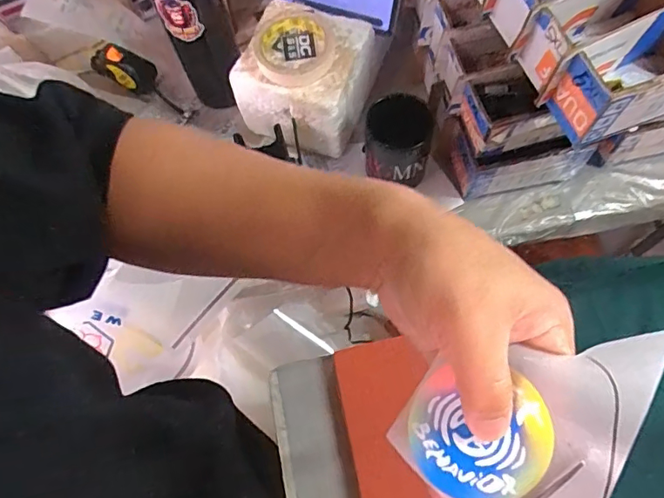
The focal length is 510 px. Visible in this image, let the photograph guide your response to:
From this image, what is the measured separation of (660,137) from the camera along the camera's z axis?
63.3 centimetres

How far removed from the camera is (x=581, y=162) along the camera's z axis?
621mm

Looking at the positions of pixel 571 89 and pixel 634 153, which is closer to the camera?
pixel 571 89

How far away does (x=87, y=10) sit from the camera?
73.2 centimetres

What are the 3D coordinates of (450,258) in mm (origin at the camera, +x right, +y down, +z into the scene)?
(51, 4, 218)

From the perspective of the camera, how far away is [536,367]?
0.224 metres

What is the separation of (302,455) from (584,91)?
0.411 metres

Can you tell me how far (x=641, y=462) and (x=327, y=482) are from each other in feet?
0.869

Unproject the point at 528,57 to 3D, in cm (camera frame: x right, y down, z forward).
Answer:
(20.1, -19.6, 52.3)

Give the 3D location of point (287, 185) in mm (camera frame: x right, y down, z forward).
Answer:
(-23, -33, 270)

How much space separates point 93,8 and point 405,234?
0.697 metres

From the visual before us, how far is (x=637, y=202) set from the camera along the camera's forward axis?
65.0 centimetres

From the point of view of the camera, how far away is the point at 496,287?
8.55 inches

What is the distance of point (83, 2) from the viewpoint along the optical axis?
28.85 inches

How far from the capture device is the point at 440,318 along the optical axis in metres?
0.211

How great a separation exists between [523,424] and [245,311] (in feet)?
1.951

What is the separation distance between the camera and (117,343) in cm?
58.4

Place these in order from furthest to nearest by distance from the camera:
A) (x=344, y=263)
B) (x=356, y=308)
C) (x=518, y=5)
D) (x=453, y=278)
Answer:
1. (x=356, y=308)
2. (x=518, y=5)
3. (x=344, y=263)
4. (x=453, y=278)

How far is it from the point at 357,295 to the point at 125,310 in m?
0.297

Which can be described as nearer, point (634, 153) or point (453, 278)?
point (453, 278)

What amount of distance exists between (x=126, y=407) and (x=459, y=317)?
0.439 meters

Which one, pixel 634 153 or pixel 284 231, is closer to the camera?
pixel 284 231

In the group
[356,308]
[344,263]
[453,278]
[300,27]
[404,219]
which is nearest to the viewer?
[453,278]
